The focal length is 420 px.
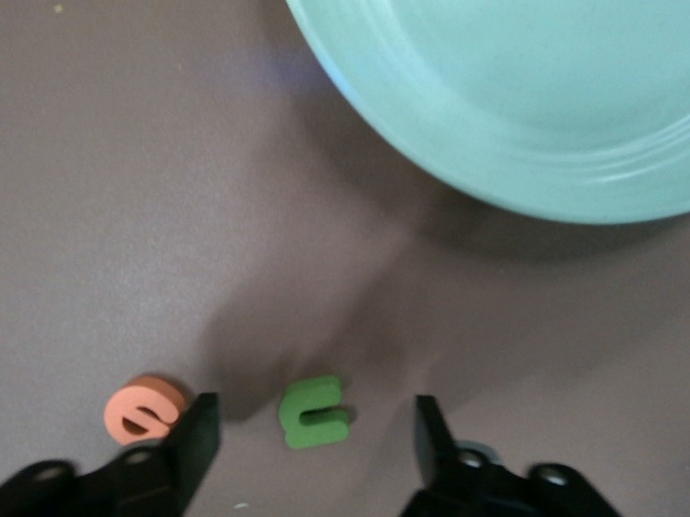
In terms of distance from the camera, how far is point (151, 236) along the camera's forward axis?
14.7 cm

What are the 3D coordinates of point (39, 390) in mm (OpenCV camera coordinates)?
(-116, 49, 156)

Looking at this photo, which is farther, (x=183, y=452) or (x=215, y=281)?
(x=215, y=281)

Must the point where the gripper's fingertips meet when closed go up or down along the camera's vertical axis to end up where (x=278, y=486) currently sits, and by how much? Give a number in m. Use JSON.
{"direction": "down", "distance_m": 0.031}

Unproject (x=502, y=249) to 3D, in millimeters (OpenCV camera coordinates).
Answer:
(57, -4, 152)

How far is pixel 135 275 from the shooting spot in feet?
0.490

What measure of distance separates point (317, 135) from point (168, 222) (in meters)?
0.061

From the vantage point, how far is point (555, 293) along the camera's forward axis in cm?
15.5

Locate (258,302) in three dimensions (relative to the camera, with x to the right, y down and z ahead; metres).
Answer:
(-0.033, 0.015, 0.153)

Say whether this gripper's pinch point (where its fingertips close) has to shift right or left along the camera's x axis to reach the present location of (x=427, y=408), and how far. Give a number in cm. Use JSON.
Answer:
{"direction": "right", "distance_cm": 3.7}

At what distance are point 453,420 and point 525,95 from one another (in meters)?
0.122

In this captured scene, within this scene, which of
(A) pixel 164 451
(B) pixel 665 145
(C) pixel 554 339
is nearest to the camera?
(A) pixel 164 451

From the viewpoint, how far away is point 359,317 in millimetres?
155

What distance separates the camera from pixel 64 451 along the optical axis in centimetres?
16.1

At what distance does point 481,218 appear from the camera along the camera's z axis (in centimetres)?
14.9

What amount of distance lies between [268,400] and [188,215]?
7.5 cm

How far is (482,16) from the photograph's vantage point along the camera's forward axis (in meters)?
0.133

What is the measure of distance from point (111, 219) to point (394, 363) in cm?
11.5

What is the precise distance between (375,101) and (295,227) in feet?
0.171

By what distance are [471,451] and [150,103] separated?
0.482 ft

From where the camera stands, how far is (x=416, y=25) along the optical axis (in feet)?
0.430

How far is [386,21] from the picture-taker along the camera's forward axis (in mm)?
129

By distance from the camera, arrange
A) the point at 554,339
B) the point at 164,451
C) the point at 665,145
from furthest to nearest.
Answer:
the point at 554,339 > the point at 665,145 > the point at 164,451

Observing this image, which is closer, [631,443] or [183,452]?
[183,452]

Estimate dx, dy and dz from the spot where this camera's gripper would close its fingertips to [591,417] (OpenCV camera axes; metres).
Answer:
(0.108, 0.003, 0.001)

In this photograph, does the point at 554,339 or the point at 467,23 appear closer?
the point at 467,23

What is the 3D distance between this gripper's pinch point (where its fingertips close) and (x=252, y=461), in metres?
0.033
